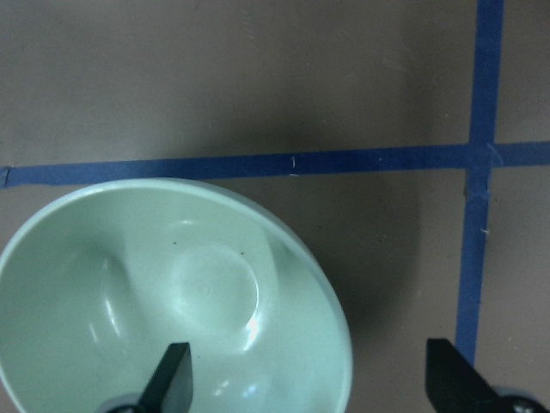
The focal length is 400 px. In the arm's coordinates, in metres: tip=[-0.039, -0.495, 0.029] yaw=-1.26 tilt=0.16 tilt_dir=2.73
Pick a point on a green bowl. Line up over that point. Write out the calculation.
Green bowl: at (173, 285)
Going straight down, the gripper lands at: (306, 348)
Error right in the picture ~ -0.065 m
Error up in the picture ~ 0.013 m
Picture right, in the arm's axes = (cos(yaw), sin(yaw)) = (cos(-1.26), sin(-1.26)) = (0.306, -0.952)
Picture up, in the arm's axes = (-sin(yaw), cos(yaw)) = (0.952, 0.306)
Move = error right * picture right + error up * picture up = -0.065 * (0.306, -0.952) + 0.013 * (0.952, 0.306) = (-0.008, 0.066) m
New position = tip + move = (-0.039, -0.495) + (-0.008, 0.066) = (-0.047, -0.429) m
Distance to move = sqrt((-0.008)**2 + 0.066**2) = 0.066 m
Lined up before moving (within 0.02 m)? 0.066 >= 0.02, so no
